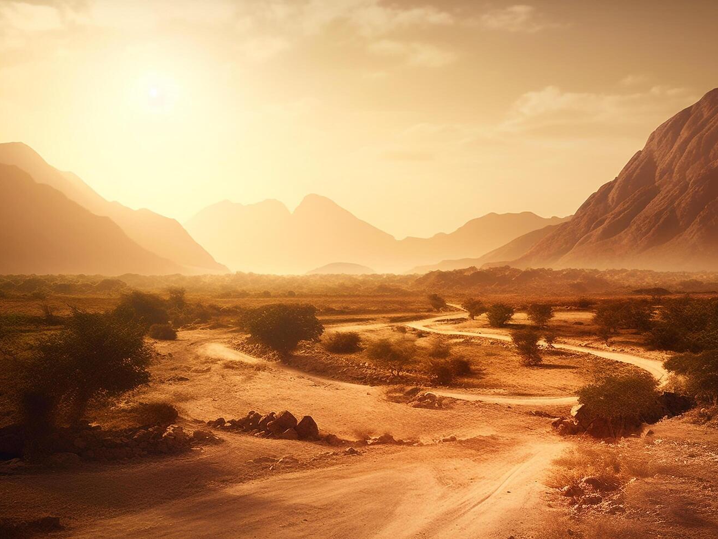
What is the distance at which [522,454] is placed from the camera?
17.3m

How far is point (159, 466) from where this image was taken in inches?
604

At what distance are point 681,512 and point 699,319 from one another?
127ft

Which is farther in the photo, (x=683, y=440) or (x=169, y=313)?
(x=169, y=313)

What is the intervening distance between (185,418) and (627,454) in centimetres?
1840

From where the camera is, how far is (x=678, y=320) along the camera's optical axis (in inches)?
1704

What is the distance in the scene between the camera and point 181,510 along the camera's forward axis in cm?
1253

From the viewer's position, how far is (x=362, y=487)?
14.4m

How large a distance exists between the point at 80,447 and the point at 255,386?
47.3 feet

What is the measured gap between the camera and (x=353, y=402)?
87.6 feet

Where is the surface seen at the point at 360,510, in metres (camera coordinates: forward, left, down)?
(12.86, -0.04, 6.76)

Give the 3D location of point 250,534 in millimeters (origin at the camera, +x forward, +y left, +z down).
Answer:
(11352, 2665, 6550)

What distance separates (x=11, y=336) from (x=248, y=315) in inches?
958

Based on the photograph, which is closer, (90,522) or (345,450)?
(90,522)

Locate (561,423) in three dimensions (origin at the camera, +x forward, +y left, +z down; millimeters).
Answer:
(20906, -9262, 7073)

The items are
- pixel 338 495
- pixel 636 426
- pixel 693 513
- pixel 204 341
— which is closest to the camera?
pixel 693 513

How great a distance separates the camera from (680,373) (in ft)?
84.9

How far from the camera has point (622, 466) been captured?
14.3 meters

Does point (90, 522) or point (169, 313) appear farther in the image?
point (169, 313)

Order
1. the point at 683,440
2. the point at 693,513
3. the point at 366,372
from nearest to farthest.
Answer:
the point at 693,513 → the point at 683,440 → the point at 366,372

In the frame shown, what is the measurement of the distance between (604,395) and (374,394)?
13.1 m

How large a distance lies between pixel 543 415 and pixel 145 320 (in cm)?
4499

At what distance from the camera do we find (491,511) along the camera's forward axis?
1263 cm
